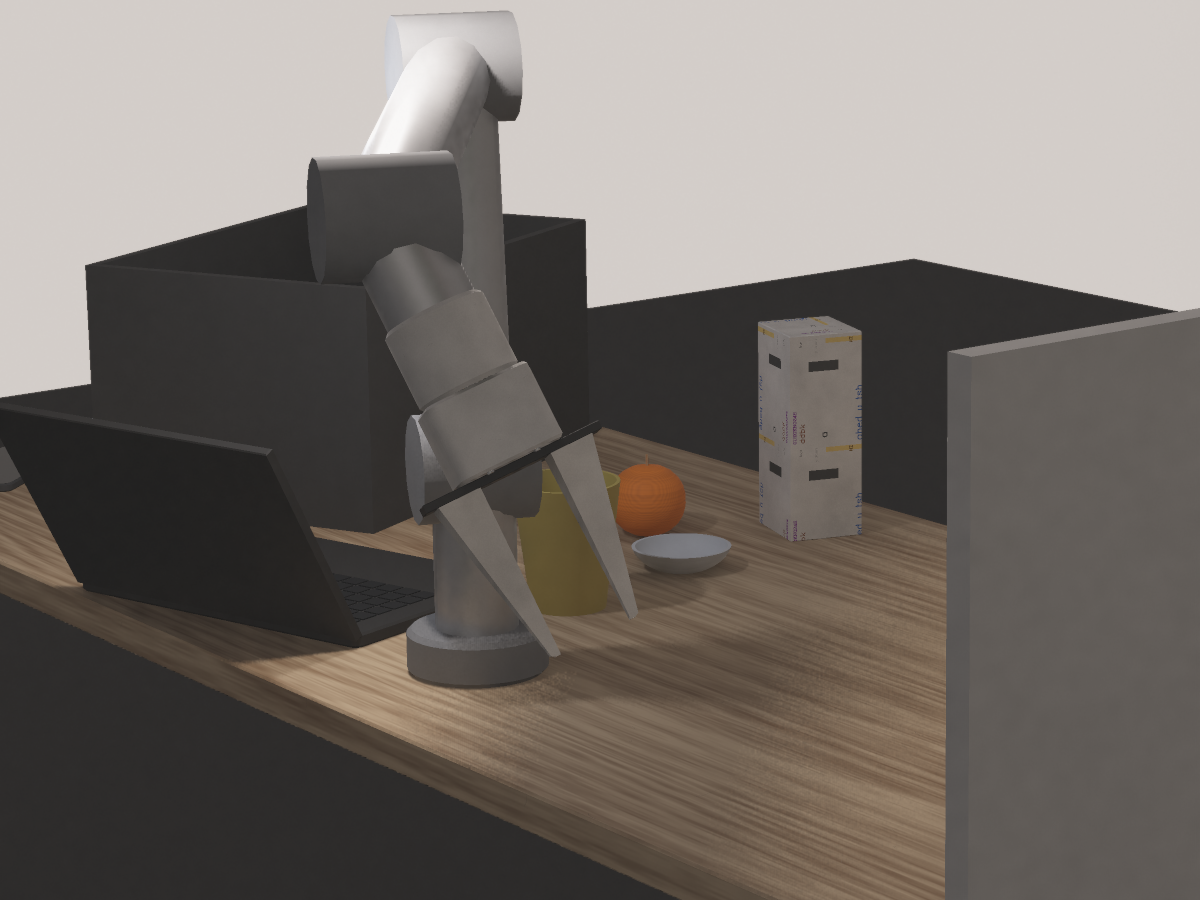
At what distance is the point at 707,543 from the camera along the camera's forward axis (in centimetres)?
305.6

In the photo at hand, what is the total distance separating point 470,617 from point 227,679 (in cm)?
21.4

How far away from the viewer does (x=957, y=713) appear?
2.058 meters

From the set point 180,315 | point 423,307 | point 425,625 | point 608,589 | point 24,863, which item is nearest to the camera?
point 423,307

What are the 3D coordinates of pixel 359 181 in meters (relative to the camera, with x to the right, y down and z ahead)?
(-0.155, -0.173, 2.309)

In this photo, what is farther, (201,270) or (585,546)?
(201,270)

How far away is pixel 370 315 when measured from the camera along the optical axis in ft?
10.255

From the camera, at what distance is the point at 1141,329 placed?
2078 millimetres

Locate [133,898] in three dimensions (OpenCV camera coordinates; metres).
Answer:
(-0.633, 0.608, 4.860)

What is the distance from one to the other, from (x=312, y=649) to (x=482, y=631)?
171 mm

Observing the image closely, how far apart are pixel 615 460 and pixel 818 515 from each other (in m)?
0.360

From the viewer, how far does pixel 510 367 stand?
2318mm

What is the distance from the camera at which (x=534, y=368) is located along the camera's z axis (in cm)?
339.5

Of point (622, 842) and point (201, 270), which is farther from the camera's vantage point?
point (201, 270)

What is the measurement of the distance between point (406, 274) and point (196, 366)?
36.89 inches

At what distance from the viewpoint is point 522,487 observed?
8.810 feet

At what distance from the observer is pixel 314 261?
235.8 cm

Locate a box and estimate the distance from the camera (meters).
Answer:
(810, 428), 3.095 meters
